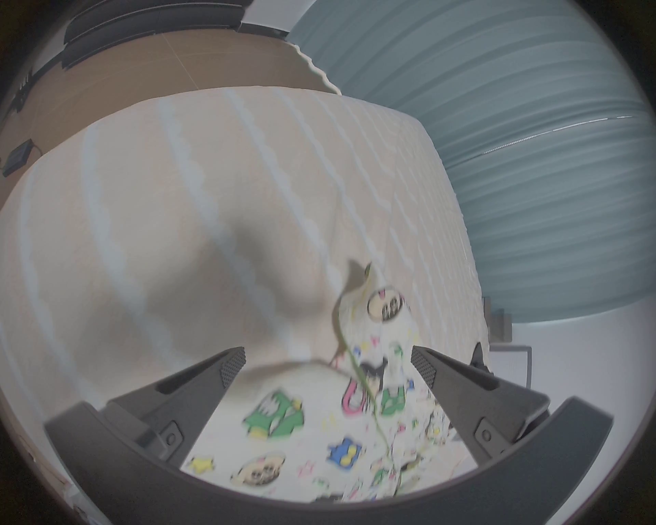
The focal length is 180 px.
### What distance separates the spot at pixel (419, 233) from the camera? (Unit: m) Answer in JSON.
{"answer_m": 0.350}

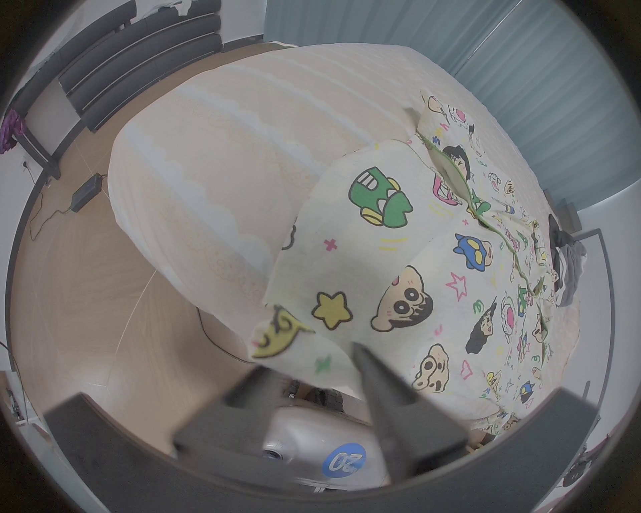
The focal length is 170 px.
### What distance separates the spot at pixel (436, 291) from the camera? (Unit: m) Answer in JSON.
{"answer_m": 0.151}

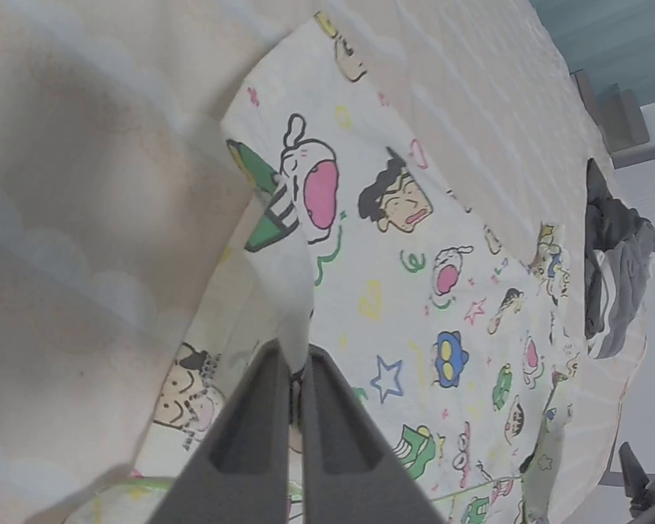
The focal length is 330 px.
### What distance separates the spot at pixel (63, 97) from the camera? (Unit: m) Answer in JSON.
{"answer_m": 0.091}

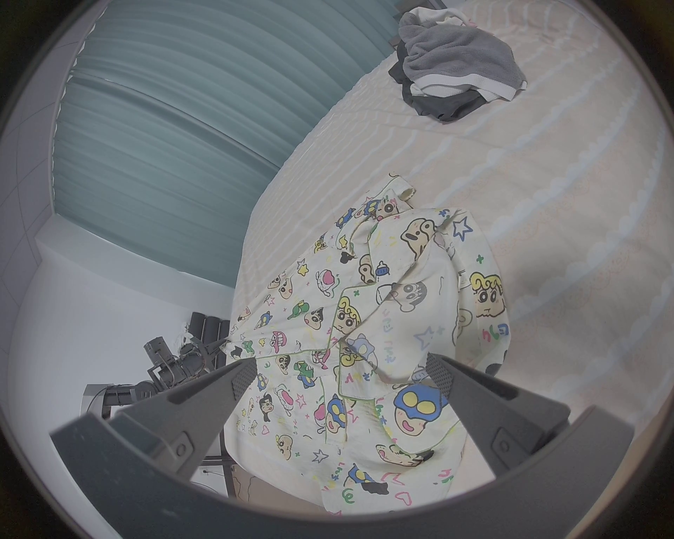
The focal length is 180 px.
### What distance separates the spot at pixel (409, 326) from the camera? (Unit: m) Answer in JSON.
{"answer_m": 0.177}

